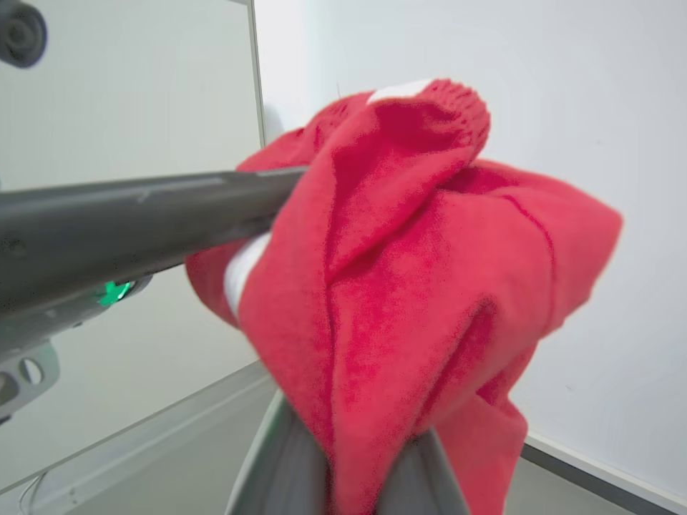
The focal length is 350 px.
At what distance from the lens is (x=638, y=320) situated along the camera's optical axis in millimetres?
500

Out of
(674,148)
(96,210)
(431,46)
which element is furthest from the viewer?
(431,46)

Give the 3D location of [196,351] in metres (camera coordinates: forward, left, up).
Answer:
(0.751, 0.318, -0.203)

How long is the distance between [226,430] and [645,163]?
863 millimetres

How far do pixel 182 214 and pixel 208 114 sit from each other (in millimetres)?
720

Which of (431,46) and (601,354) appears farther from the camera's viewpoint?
(431,46)

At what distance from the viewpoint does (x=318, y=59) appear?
2.783ft

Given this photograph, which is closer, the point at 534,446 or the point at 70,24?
the point at 70,24

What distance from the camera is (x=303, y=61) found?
2.893 feet

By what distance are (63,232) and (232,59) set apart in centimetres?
79.0

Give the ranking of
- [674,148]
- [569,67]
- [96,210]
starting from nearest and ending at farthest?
[96,210] < [674,148] < [569,67]

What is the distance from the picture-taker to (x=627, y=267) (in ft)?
1.63

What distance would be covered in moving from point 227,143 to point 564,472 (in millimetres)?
937

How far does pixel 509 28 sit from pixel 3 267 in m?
0.67

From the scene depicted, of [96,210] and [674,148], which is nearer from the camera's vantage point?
[96,210]

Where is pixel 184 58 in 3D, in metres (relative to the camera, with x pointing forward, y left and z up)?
(0.658, 0.285, 0.356)

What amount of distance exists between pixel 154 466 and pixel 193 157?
587mm

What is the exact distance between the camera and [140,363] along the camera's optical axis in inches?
26.45

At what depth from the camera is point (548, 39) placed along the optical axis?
50.9cm

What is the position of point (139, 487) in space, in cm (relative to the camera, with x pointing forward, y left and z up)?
(58.5, 35.8, -40.3)

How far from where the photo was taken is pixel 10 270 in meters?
0.06

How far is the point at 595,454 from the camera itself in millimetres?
584

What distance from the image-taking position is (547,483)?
23.57 inches
